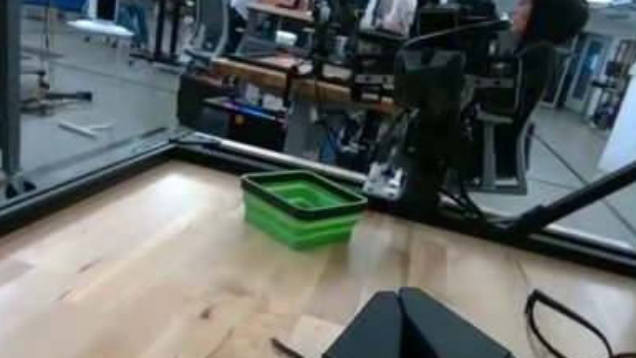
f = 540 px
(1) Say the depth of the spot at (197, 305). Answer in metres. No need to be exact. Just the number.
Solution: 0.45
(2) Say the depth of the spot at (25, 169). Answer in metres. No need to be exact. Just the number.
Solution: 2.55
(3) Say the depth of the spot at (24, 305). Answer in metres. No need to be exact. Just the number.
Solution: 0.40
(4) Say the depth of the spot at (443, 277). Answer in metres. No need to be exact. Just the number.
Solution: 0.60
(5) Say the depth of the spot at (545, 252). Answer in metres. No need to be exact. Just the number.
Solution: 0.73
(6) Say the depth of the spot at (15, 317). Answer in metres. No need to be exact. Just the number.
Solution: 0.39
